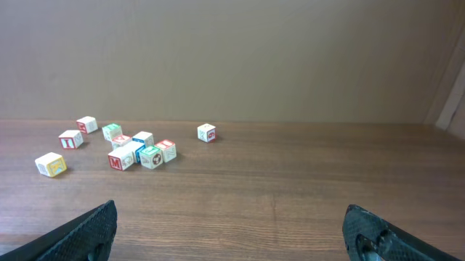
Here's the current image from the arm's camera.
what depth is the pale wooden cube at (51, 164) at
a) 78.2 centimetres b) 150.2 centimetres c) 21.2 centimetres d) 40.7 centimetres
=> d) 40.7 centimetres
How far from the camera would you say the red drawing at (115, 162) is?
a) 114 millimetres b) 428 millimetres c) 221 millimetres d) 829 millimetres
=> b) 428 millimetres
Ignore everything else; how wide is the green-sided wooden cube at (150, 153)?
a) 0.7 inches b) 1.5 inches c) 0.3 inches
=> b) 1.5 inches
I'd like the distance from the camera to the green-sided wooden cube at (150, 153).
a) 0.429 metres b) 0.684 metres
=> a) 0.429 metres
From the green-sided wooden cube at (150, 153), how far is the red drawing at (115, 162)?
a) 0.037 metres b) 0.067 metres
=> b) 0.067 metres
